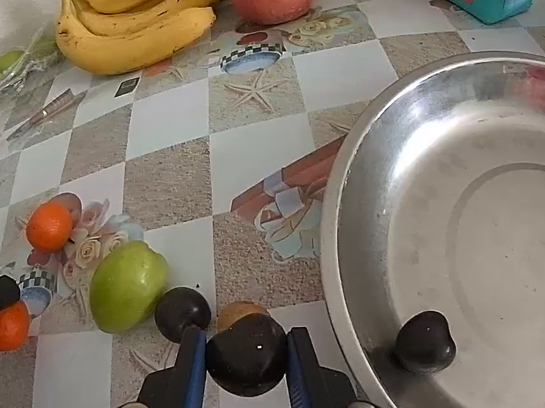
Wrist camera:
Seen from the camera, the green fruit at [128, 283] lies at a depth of 19.2 cm.
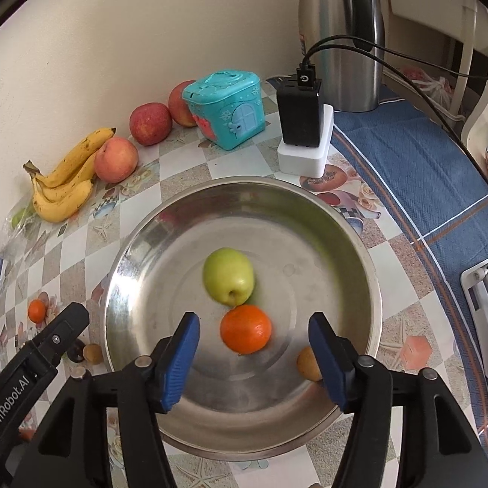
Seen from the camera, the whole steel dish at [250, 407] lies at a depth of 15.5 cm.
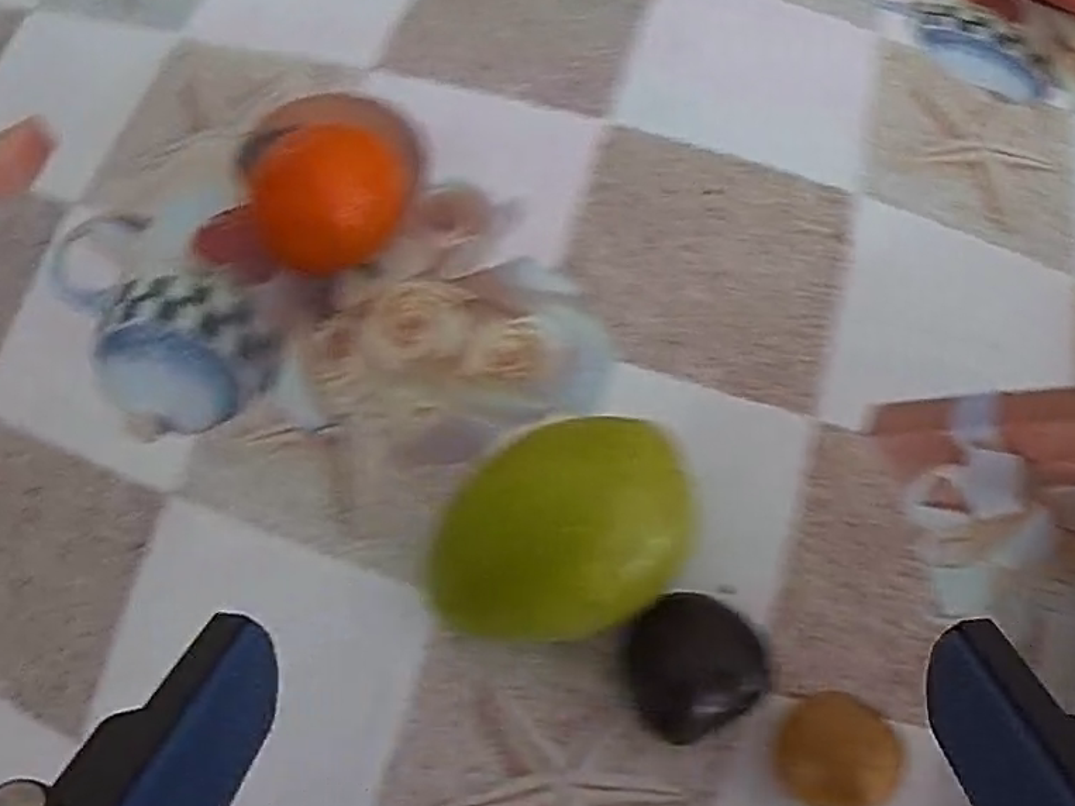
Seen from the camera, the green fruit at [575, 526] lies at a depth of 14.8 cm.
